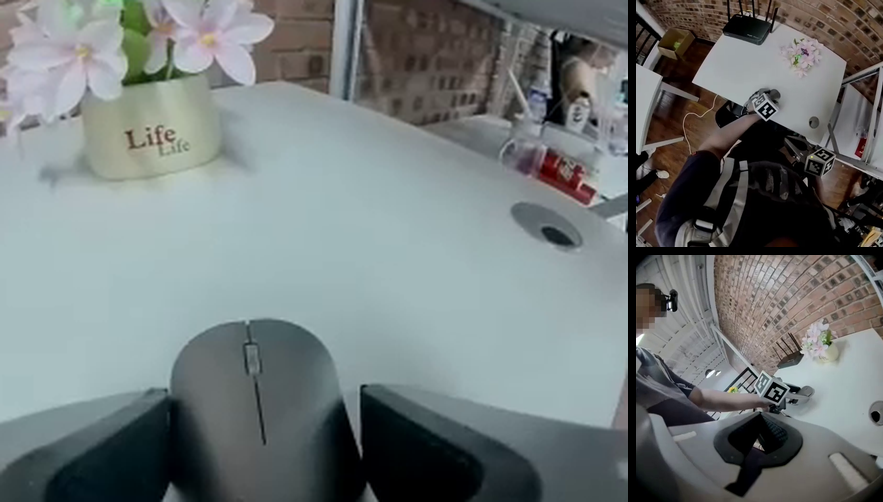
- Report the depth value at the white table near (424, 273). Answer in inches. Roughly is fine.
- 7 inches
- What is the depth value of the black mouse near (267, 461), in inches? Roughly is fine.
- 3 inches
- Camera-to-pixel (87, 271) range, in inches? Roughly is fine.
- 6 inches
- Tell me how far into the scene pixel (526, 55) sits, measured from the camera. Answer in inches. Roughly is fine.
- 50 inches
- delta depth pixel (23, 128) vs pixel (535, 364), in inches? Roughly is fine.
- 7 inches
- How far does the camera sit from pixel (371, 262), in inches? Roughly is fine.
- 7 inches
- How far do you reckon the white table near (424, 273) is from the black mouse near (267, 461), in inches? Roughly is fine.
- 5 inches
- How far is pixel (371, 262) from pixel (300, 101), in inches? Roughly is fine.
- 14 inches
